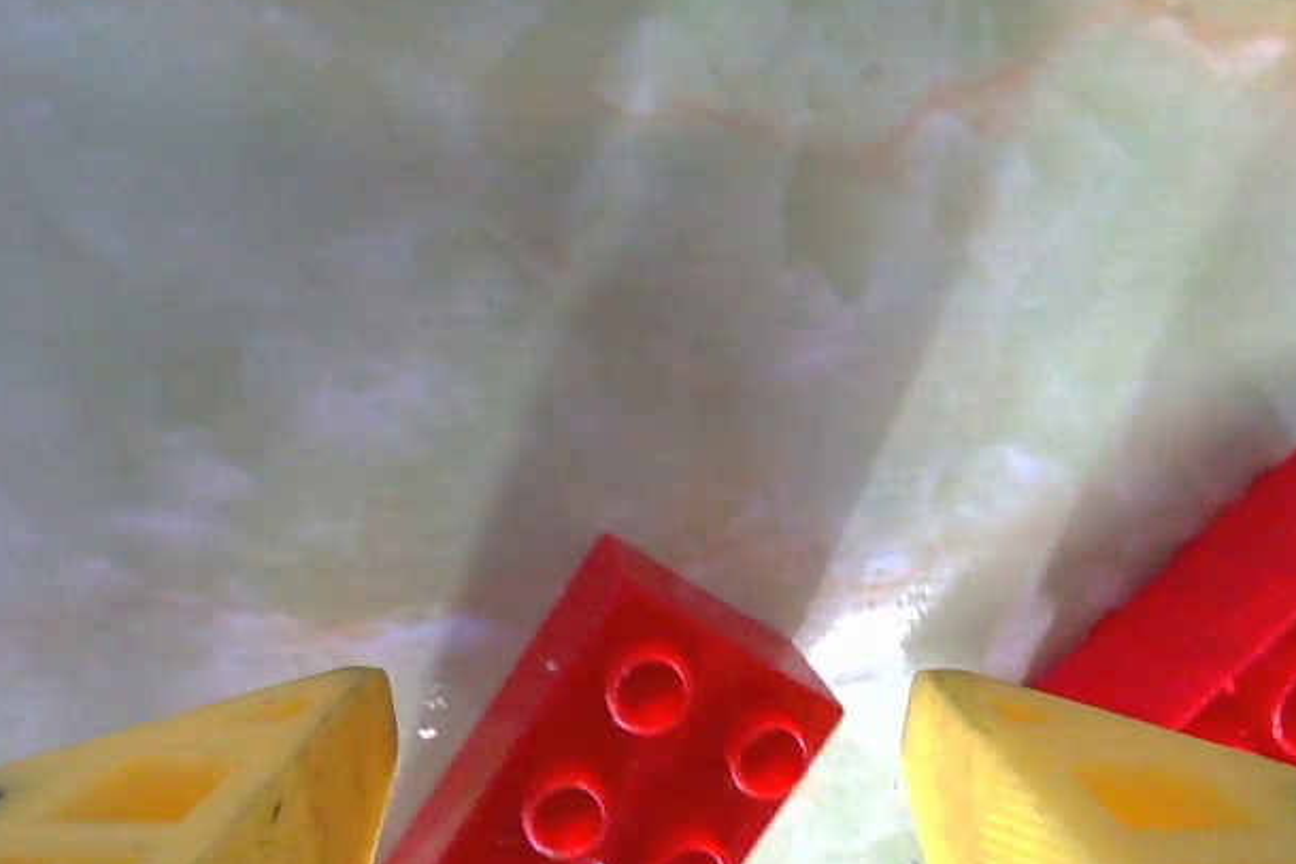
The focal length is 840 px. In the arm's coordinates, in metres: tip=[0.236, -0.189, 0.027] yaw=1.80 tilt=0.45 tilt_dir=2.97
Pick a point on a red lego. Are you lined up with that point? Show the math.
Red lego: at (618, 782)
Spot straight below the gripper: (648, 658)
Gap right in the image ≈ -0.004 m
Gap up in the image ≈ -0.012 m
Image right, in the arm's axes = (cos(yaw), sin(yaw)) = (cos(1.80), sin(1.80)) = (-0.227, 0.974)
Image up, in the arm's axes = (-sin(yaw), cos(yaw)) = (-0.974, -0.227)
Move = gap right × image right + gap up × image up = -0.004 × (-0.227, 0.974) + (-0.012) × (-0.974, -0.227) = (0.013, -0.001) m
Goal = tip + move = (0.236, -0.189) + (0.013, -0.001) = (0.249, -0.190) m
Distance to move = √(0.013² + (-0.001)²) = 0.013 m
Lined up (within 0.02 m)? 0.013 < 0.02, so yes
